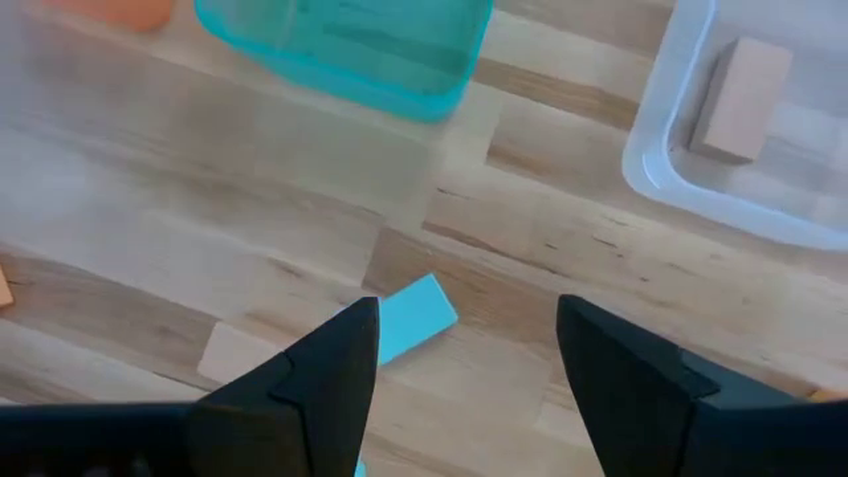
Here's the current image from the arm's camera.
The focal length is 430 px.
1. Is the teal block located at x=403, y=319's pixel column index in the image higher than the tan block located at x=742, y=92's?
no
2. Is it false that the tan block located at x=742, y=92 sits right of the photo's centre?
no
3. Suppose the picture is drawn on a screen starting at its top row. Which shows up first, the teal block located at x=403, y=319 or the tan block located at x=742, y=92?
the tan block
